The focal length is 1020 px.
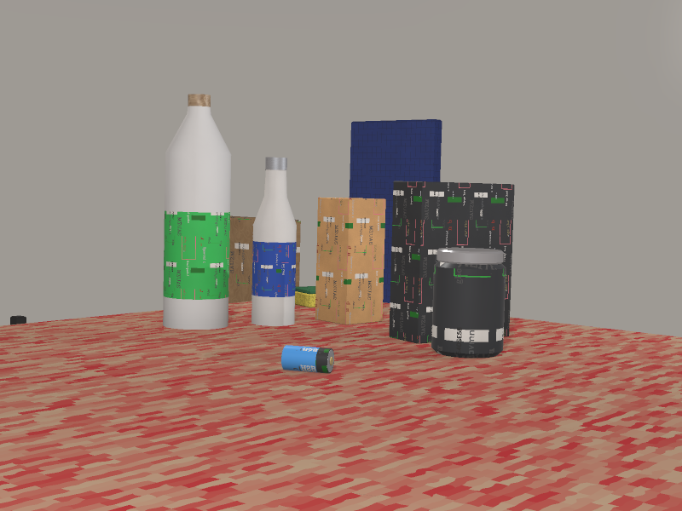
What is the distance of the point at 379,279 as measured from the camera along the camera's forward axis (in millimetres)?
1463

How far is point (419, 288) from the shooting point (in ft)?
4.15

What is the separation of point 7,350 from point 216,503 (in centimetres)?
60.9

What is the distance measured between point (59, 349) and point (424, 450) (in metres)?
0.56

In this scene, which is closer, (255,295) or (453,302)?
(453,302)

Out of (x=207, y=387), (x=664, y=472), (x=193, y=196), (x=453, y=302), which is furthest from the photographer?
(x=193, y=196)

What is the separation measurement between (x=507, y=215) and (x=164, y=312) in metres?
0.47

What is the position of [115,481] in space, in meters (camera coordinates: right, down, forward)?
(-0.145, 0.146, 0.655)

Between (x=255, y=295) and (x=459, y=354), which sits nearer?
(x=459, y=354)

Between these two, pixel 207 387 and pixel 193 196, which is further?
pixel 193 196

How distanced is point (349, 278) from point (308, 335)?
14.2 cm

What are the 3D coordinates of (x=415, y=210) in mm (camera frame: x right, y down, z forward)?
(93, -56, 1267)

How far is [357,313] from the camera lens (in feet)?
4.72

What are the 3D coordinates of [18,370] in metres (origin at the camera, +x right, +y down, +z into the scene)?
(-0.326, 0.116, 1.028)

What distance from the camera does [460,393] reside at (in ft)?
3.18

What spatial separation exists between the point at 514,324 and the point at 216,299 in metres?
0.44

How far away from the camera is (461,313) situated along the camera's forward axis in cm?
116.3

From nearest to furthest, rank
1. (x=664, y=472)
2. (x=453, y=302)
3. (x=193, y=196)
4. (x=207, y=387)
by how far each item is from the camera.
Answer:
(x=664, y=472)
(x=207, y=387)
(x=453, y=302)
(x=193, y=196)

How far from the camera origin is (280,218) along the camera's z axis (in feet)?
4.56

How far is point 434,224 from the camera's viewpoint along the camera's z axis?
1270mm

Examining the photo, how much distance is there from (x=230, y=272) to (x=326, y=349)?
1.88 meters

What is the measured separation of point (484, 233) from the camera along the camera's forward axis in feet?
4.32

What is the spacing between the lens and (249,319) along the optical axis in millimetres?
1455
